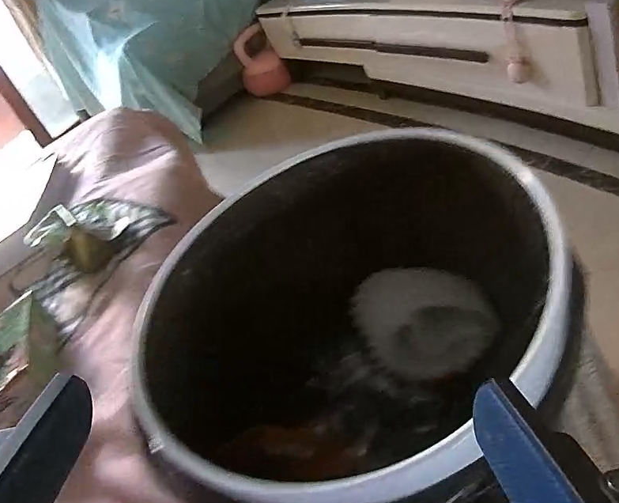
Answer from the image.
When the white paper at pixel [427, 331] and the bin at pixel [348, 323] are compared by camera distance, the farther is the bin.
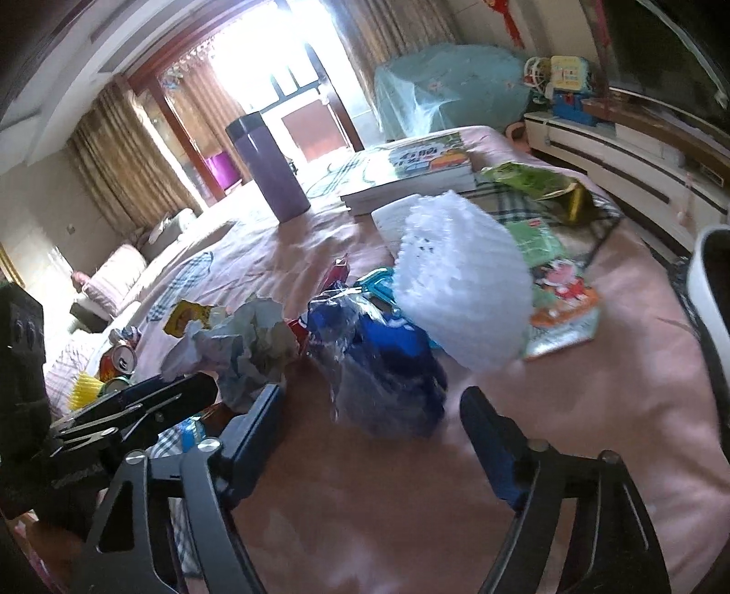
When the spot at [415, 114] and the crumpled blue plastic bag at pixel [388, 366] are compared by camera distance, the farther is the spot at [415, 114].
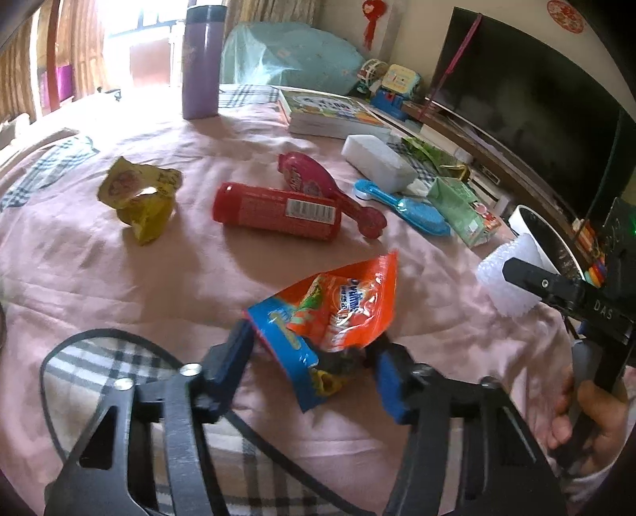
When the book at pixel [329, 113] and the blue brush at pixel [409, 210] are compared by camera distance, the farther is the book.
